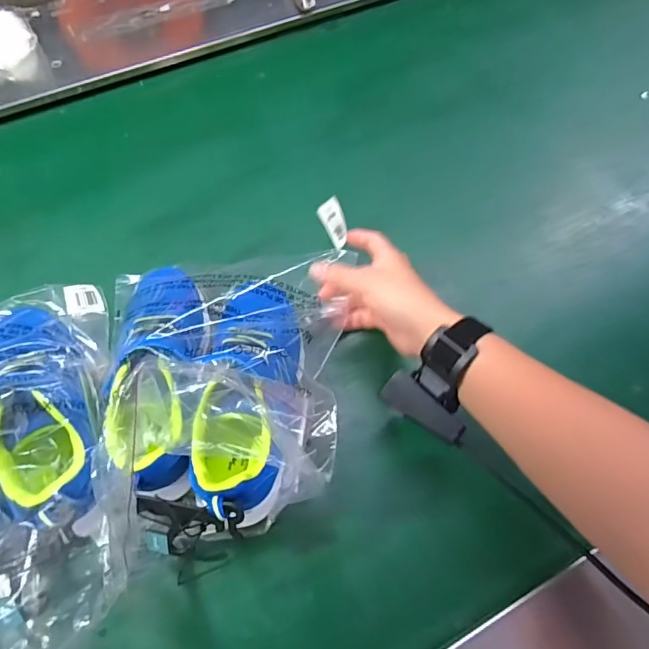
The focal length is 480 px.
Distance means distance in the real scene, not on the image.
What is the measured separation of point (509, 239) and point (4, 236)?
0.60 metres

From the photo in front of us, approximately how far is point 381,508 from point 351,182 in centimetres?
37.2

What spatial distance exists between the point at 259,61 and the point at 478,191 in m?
0.40

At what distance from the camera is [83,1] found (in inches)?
29.23

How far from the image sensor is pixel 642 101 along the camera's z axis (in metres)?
0.68

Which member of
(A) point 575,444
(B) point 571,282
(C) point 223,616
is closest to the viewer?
(A) point 575,444

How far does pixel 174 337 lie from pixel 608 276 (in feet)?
1.55

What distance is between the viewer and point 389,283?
41.7cm

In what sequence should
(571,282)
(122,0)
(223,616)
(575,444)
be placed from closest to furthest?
(575,444), (223,616), (571,282), (122,0)

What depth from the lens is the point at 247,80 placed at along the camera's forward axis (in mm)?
701

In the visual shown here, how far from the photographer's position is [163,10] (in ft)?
2.42

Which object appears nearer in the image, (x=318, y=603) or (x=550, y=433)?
(x=550, y=433)

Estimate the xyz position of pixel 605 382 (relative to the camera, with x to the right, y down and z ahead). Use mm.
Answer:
(279, 57, 504)

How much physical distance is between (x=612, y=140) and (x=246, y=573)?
649 mm

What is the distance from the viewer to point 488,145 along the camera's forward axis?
0.61 m

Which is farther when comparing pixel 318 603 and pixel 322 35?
pixel 322 35

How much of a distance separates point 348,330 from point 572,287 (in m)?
0.26

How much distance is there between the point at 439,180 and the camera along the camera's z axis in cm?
59.5

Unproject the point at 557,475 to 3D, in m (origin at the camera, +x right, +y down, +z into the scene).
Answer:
(0.148, 0.096, 0.323)

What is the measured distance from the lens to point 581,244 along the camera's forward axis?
57.6 centimetres

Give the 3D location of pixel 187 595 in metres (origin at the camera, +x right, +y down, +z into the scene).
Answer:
(-0.109, 0.213, 0.378)

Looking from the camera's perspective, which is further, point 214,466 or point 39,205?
point 39,205

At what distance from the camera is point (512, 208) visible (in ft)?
1.93
